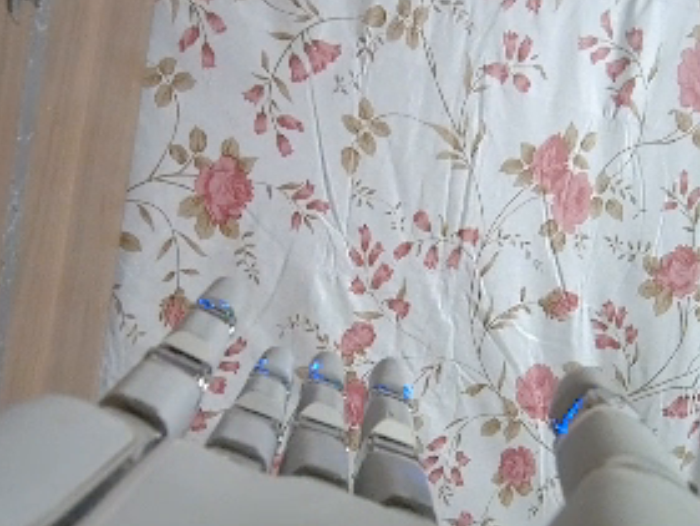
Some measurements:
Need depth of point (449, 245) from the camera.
62.6 cm
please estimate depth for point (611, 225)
66.2 cm
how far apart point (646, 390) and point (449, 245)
30.6 cm
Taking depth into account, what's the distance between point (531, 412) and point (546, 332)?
9.0 cm
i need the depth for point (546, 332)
65.1 cm
